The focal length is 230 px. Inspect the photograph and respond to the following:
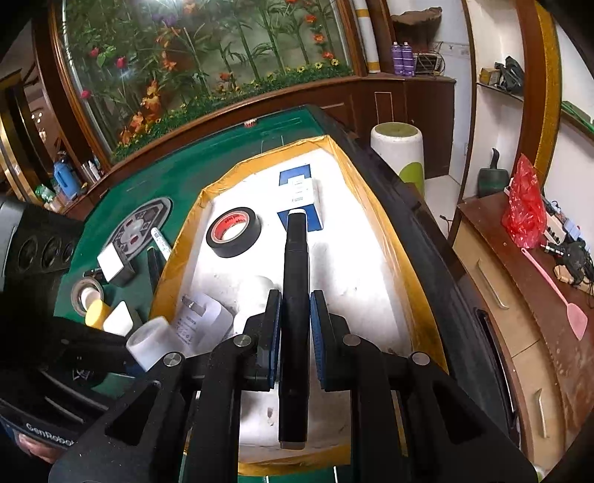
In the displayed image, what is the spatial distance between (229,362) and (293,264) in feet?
0.234

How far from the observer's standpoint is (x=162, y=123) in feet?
3.717

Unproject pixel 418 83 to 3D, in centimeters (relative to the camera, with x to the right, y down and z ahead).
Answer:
(70.5, -90.1, 91.8)

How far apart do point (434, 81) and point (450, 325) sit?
1437 millimetres

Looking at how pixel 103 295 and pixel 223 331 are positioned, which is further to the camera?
pixel 103 295

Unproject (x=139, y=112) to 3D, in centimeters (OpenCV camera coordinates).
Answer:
(-98.6, -83.1, 102.8)

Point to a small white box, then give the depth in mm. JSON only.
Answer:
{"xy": [111, 263], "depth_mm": 234}

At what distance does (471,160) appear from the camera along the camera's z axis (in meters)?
0.848

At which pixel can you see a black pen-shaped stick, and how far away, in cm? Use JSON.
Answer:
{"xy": [294, 282], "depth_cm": 12.5}

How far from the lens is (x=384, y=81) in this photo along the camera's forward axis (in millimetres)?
988

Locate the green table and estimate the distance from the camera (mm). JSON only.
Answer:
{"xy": [178, 193], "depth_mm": 400}

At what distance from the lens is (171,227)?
32.1 cm

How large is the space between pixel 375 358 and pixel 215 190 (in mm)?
281

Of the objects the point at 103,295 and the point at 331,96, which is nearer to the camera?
the point at 103,295

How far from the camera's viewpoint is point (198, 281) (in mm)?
219

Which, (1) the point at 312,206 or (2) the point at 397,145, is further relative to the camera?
(2) the point at 397,145

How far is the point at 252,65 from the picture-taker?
1.020m

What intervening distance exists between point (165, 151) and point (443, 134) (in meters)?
1.798

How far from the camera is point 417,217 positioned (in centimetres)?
20.9

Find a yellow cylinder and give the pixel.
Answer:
[95, 314]

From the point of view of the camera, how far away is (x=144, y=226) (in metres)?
0.350
